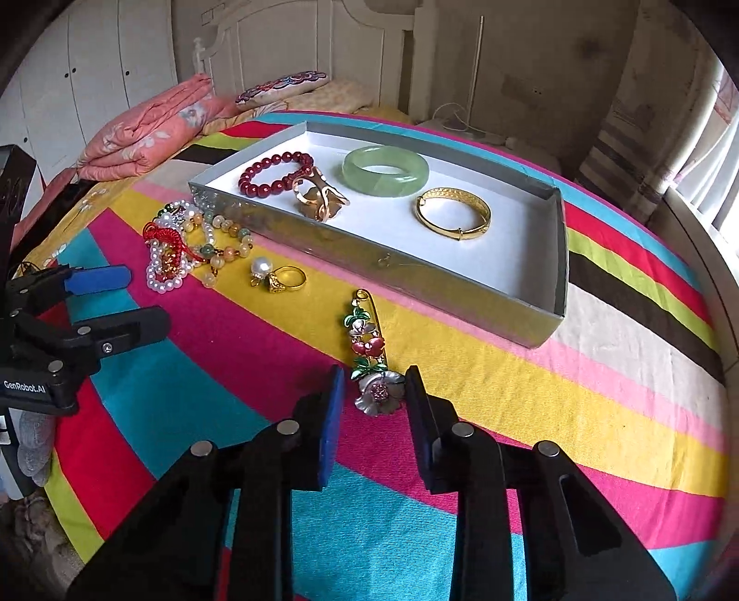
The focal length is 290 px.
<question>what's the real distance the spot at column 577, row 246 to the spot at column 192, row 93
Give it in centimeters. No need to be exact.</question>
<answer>About 137 cm</answer>
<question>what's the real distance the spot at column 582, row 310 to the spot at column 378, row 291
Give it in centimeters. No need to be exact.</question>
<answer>About 15 cm</answer>
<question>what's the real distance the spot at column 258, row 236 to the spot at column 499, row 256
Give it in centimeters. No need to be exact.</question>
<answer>About 17 cm</answer>
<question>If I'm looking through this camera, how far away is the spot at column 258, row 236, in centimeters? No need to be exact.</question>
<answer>About 19 cm</answer>
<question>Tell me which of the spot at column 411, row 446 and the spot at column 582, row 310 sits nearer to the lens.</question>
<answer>The spot at column 411, row 446</answer>
